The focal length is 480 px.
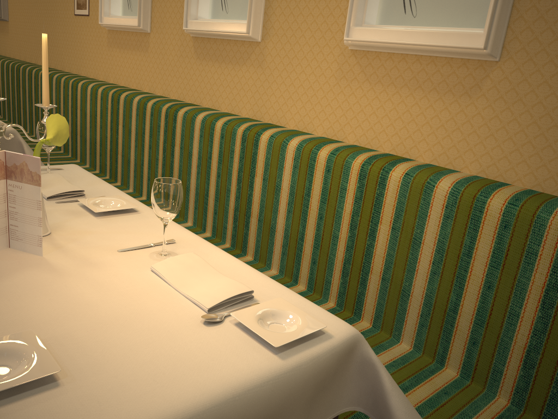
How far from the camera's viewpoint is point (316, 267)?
217cm

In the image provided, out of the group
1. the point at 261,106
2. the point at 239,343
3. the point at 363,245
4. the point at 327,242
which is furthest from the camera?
the point at 261,106

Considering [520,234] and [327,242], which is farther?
[327,242]

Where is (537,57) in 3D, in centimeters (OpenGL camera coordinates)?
(85, 50, -158)

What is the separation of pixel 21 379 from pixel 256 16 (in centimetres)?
213

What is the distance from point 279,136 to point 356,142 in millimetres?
372

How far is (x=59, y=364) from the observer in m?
0.89

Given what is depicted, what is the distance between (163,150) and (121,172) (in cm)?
64

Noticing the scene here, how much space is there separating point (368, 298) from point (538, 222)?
0.73m

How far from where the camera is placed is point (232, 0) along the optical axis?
2.78 m

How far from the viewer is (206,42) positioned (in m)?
2.89

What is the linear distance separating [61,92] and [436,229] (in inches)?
144

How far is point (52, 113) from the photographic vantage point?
440cm

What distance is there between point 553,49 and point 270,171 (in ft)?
4.10

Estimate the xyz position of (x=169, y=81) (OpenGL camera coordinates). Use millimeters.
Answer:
(-732, 856, -3236)

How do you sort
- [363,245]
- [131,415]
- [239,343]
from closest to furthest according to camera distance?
1. [131,415]
2. [239,343]
3. [363,245]

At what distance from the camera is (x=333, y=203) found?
6.75 ft

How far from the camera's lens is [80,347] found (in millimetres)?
948

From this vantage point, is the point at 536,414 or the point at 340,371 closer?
the point at 340,371

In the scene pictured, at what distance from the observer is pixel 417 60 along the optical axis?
74.7 inches

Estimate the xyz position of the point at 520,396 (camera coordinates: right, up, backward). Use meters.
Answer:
(0.78, -0.61, -1.57)

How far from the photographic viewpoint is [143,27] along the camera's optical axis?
3.31 meters
